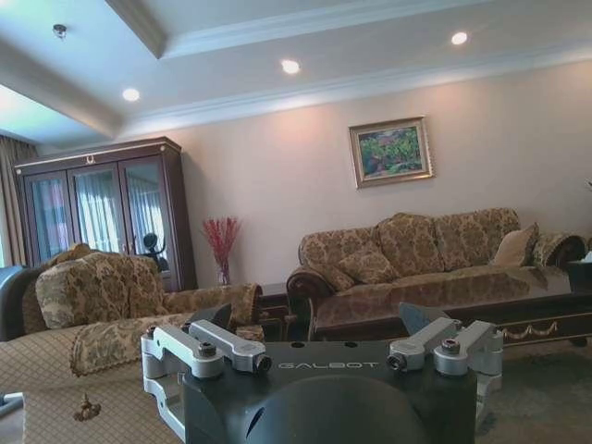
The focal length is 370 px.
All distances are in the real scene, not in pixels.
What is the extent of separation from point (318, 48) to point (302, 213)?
5.096ft

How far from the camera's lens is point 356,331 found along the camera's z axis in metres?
1.656

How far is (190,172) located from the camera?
3.890 meters

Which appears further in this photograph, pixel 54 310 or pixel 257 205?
pixel 257 205

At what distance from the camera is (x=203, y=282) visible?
3.770 m

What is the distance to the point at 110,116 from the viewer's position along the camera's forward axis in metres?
3.838

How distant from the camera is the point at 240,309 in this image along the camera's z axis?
2253 mm

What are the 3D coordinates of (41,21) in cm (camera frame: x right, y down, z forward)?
(-164.7, -132.0, 231.0)

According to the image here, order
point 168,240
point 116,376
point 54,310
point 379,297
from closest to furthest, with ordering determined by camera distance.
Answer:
1. point 116,376
2. point 54,310
3. point 379,297
4. point 168,240

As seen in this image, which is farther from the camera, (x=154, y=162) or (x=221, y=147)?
(x=221, y=147)

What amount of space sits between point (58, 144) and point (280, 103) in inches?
97.16

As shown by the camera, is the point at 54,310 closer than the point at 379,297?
Yes

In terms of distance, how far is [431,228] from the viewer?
3.463 meters

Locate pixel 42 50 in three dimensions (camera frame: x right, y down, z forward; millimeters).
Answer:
(-1850, -1282, 2602)

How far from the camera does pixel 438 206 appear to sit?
12.205 feet

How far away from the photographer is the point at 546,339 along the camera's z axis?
1621mm

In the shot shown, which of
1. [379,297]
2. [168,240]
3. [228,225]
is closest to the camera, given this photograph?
[379,297]

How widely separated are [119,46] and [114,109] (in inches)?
48.30

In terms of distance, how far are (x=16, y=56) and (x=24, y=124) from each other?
0.894 m

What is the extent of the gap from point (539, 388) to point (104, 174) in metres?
3.779

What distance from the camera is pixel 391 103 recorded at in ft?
12.432

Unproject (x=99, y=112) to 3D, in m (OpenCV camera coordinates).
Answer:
(-2.020, -1.173, 3.665)

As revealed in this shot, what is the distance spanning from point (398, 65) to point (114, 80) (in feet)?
8.818
